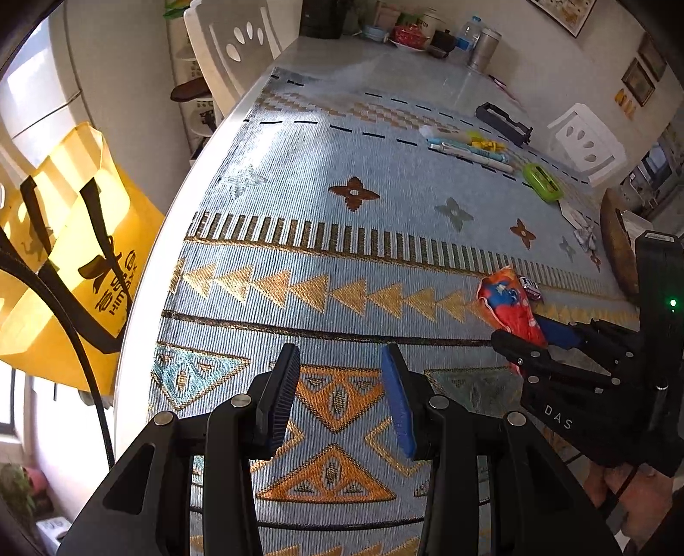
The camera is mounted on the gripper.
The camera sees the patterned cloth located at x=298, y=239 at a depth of 7.6 in.
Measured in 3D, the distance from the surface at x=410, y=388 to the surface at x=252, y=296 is 4.8 in.
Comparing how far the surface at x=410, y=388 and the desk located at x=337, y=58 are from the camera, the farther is the desk located at x=337, y=58.
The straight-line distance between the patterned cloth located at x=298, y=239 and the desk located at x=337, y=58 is 18.7 in.
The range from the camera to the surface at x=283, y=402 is 3.2 in.
